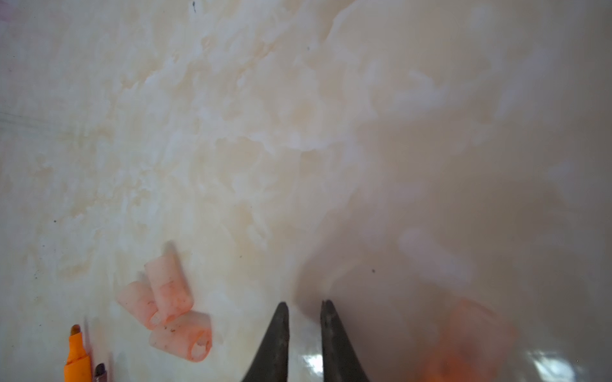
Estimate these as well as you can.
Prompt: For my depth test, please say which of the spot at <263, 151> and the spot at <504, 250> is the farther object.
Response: The spot at <263, 151> lies farther out.

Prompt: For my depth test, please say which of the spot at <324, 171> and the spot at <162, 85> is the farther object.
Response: The spot at <162, 85> lies farther out.

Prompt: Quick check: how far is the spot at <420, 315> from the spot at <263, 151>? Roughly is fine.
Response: Estimated: 10 centimetres.

